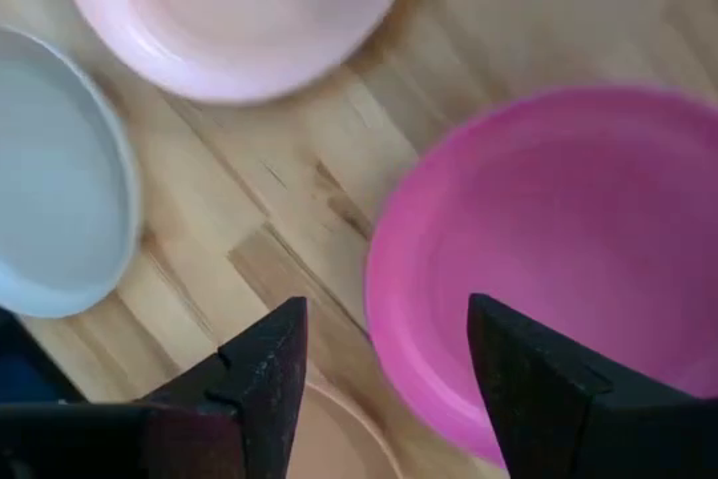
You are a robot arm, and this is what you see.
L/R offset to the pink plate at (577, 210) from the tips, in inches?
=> 4.1 in to the right
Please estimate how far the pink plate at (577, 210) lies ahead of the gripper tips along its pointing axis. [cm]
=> ~11.1 cm
